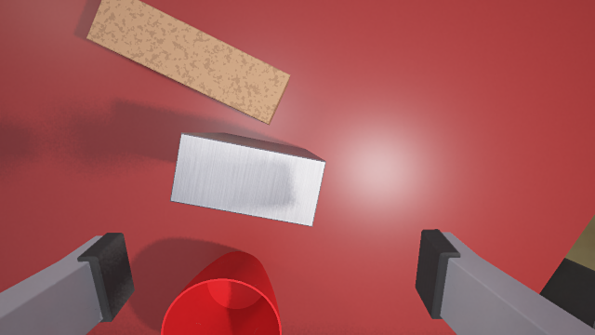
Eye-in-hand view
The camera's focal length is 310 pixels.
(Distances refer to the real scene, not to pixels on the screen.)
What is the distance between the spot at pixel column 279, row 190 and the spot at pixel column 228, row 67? Roughly 13.9 centimeters.
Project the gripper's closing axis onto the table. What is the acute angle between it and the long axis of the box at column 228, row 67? Roughly 26 deg.
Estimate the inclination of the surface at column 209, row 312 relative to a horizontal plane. Roughly 78 deg.
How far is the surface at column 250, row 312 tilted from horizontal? Roughly 77 deg.
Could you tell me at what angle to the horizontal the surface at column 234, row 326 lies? Roughly 78 deg.
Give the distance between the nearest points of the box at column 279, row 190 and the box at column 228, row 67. Roughly 1.7 centimeters.
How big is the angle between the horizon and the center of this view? Roughly 83 deg.
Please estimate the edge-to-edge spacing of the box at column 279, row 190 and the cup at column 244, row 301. Roughly 6.7 centimeters.
